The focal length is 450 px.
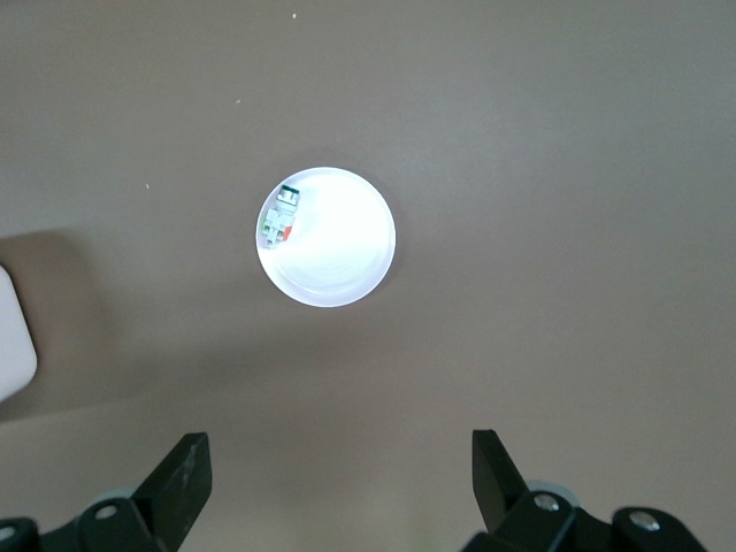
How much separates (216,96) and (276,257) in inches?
8.79

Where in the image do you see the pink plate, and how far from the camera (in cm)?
(345,247), 60.1 cm

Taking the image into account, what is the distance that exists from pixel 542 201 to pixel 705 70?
0.259m

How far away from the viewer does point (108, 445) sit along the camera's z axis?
25.77 inches

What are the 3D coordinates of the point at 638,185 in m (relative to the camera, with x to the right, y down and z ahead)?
(0.357, -0.123, 0.587)

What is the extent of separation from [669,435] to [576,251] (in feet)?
1.016

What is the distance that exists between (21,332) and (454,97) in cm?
66.5

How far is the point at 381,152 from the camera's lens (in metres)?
0.586

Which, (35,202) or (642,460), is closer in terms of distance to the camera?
(35,202)

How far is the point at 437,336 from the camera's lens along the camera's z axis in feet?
2.043

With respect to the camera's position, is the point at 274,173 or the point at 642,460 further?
the point at 642,460

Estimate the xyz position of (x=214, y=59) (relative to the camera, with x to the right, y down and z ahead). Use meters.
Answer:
(-0.202, -0.282, 0.570)

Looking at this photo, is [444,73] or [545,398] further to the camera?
[545,398]

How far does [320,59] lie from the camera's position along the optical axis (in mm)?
569

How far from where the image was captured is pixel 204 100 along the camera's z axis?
1.898 feet

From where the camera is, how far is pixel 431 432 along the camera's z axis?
2.117ft

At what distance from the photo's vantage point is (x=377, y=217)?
592 millimetres

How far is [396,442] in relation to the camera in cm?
64.8
